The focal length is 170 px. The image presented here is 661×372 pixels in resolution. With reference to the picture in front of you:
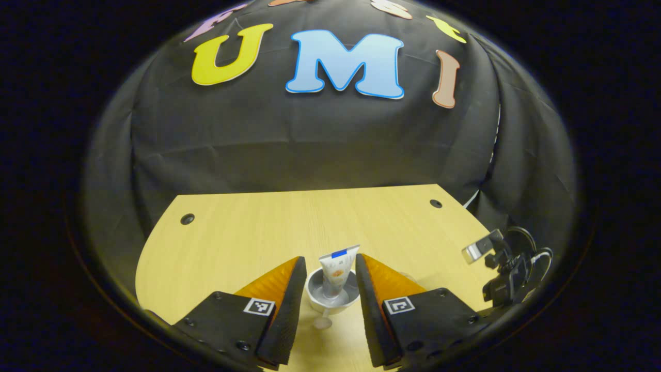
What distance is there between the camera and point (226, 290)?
0.22 m

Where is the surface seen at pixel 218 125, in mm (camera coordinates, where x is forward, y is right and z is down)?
(451, -405, -253)

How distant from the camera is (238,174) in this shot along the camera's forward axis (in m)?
0.56

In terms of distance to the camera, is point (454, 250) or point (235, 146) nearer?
point (454, 250)

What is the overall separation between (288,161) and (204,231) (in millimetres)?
388

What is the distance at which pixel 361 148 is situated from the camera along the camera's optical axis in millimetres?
566

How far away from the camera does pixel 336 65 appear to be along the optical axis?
0.40 metres

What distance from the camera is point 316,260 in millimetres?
337

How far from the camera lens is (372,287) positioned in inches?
3.51

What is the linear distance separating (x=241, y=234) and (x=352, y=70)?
665 mm

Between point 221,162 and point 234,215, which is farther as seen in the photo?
point 221,162

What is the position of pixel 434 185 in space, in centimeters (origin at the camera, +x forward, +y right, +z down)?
(70.0, 51.5, -1.1)

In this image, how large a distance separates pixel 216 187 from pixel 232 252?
0.40 metres

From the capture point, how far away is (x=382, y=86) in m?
0.44

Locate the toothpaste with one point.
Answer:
[335,268]

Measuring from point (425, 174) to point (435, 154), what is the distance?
120 millimetres

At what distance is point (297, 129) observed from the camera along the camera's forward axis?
508mm

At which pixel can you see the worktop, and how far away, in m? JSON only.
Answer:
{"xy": [242, 232], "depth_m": 0.383}

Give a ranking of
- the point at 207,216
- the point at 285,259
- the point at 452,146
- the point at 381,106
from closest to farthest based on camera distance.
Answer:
1. the point at 285,259
2. the point at 207,216
3. the point at 381,106
4. the point at 452,146

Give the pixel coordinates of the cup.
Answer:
(332, 297)
